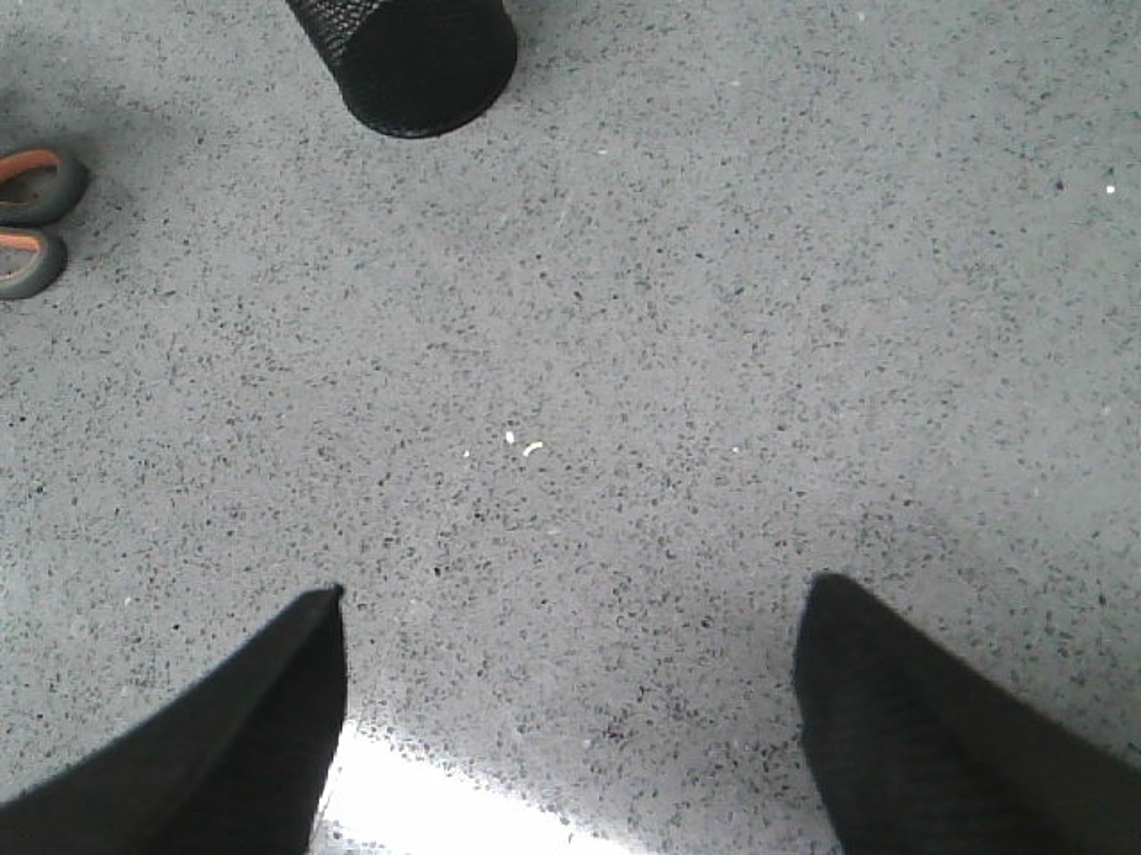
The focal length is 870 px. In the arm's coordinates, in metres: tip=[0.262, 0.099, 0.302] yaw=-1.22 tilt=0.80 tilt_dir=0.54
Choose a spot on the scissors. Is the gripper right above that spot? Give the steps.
Scissors: at (61, 195)
Spot straight below the gripper: (691, 736)
Gap right in the picture ≈ -0.263 m
Gap up in the picture ≈ 0.240 m
Picture right, in the arm's axes = (cos(yaw), sin(yaw)) = (cos(-1.22), sin(-1.22)) = (0.344, -0.939)
Picture up, in the arm's axes = (-sin(yaw), cos(yaw)) = (0.939, 0.344)
Move = gap right * picture right + gap up * picture up = -0.263 * (0.344, -0.939) + 0.240 * (0.939, 0.344) = (0.135, 0.330) m
Target = tip + move = (0.262, 0.099) + (0.135, 0.330) = (0.397, 0.429) m
Length of the move = sqrt(0.135^2 + 0.330^2) = 0.357 m
Lined up (within 0.02 m)? 0.357 >= 0.02, so no
